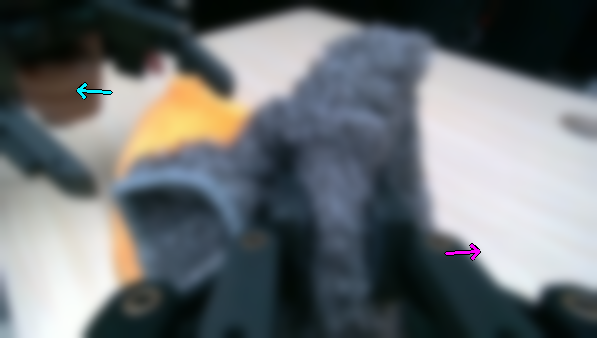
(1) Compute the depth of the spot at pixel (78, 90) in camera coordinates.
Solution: 7.9 in
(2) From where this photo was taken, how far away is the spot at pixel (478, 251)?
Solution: 8.9 in
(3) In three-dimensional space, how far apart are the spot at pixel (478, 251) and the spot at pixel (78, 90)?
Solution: 11.9 in
